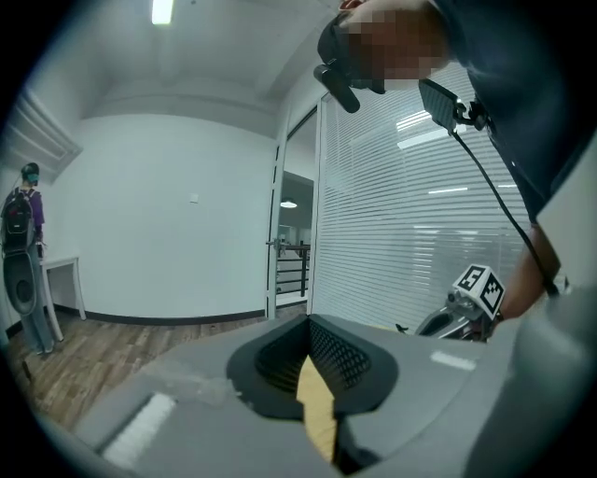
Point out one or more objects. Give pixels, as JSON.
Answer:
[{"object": "backpack", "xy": [23, 244]}]

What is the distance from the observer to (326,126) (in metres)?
0.914

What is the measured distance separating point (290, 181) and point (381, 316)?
2.099 m

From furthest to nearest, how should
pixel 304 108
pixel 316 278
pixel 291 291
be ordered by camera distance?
1. pixel 291 291
2. pixel 304 108
3. pixel 316 278

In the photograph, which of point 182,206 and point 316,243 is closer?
point 316,243

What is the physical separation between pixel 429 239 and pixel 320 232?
0.617m

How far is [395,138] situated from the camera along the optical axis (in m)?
0.509

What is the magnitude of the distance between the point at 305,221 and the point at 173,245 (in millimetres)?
1806

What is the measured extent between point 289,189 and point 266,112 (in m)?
1.255

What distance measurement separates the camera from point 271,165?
1716 mm

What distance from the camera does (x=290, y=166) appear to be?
6.224 feet

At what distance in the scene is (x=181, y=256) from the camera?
1.190m

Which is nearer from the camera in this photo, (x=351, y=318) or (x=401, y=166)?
(x=401, y=166)

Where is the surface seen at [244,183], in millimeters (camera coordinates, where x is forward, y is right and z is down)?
(1539, -660, -670)

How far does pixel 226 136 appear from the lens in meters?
1.363

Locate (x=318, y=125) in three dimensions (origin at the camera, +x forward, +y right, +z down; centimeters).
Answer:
(96.8, 14.7, -94.2)

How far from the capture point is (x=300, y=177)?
2.129 meters

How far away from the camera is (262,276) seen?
1.699 metres
